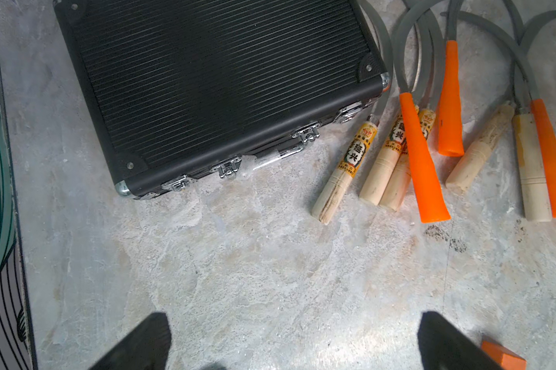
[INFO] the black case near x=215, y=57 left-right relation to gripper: left
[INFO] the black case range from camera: 0.266 meters
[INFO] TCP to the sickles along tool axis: 0.200 meters
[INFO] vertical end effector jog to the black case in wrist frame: up: 0.066 meters
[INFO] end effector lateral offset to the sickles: right: 0.146 meters
